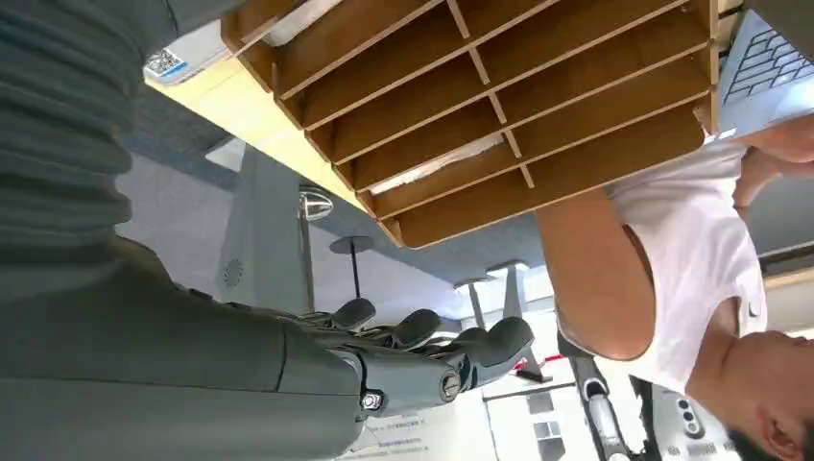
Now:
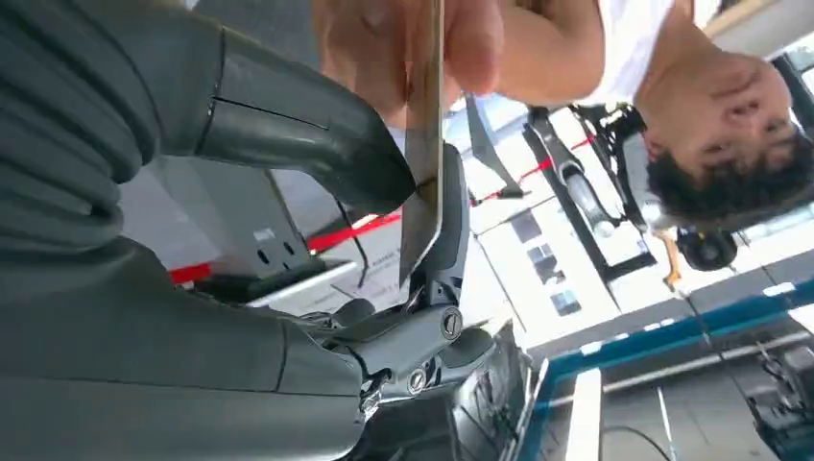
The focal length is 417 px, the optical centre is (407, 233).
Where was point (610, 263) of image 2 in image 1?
out of view
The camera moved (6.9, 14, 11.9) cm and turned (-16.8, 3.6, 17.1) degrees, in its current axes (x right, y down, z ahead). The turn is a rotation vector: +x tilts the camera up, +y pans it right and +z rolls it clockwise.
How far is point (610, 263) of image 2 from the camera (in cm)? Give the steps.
Same point in image 1: out of view, so can't triangulate
Depth by eye: about 513.5 cm
